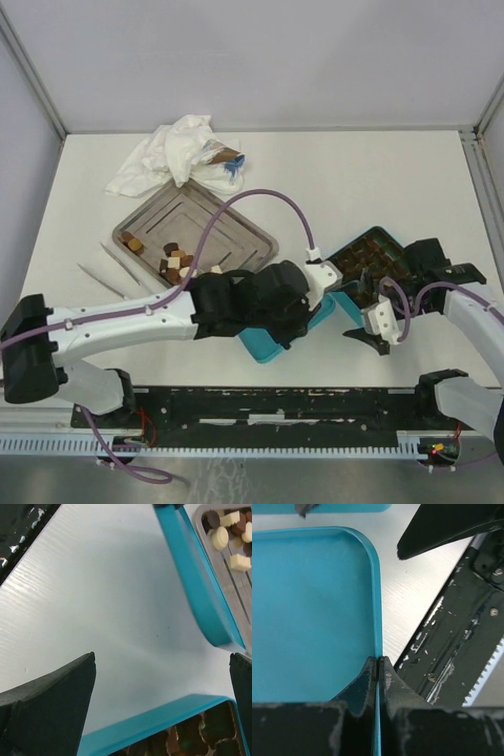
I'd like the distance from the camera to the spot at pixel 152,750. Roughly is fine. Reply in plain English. Along the camera's viewing axis, the spot at pixel 152,750 is 9in out.
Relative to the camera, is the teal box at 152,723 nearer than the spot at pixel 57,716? No
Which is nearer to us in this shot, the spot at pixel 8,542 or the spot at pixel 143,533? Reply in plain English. In the comparison between the spot at pixel 8,542 and the spot at pixel 143,533, the closer to the camera is the spot at pixel 8,542.
